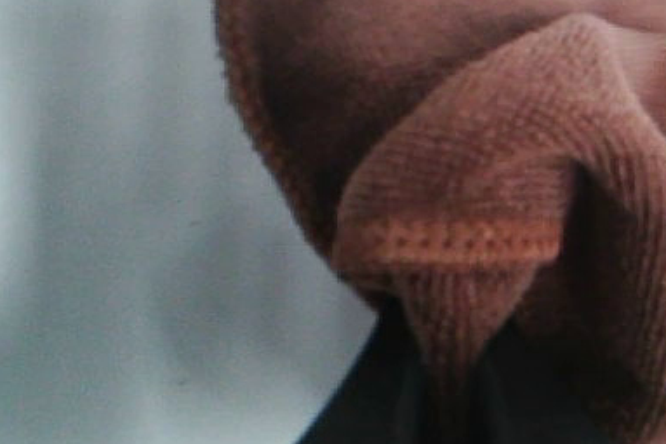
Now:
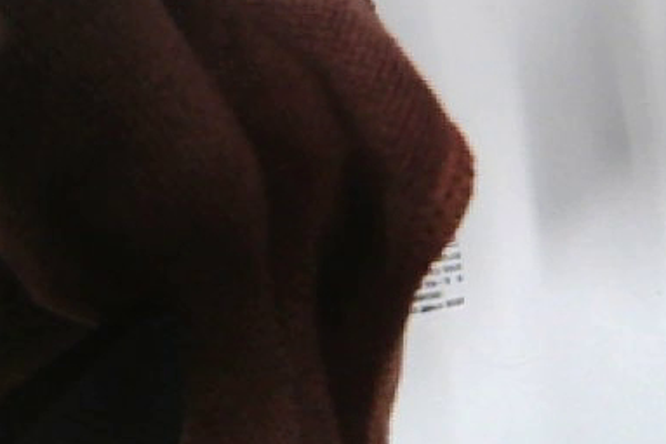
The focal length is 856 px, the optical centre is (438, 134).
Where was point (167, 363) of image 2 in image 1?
on the gripper
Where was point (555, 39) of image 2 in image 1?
out of view
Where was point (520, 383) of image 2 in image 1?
out of view
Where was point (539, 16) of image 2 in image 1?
out of view
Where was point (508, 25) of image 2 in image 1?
out of view
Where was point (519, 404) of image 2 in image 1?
out of view
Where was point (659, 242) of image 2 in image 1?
out of view
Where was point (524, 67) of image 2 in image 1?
out of view
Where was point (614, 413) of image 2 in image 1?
out of view
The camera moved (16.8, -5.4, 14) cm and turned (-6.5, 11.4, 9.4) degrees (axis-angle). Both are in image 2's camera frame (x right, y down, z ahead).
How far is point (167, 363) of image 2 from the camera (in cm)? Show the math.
In image 1: it moves with the camera, so can't triangulate
Estimated depth ≈ 11.4 cm
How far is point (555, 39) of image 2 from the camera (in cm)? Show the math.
In image 1: out of view, so can't triangulate
Estimated depth ≈ 22.7 cm
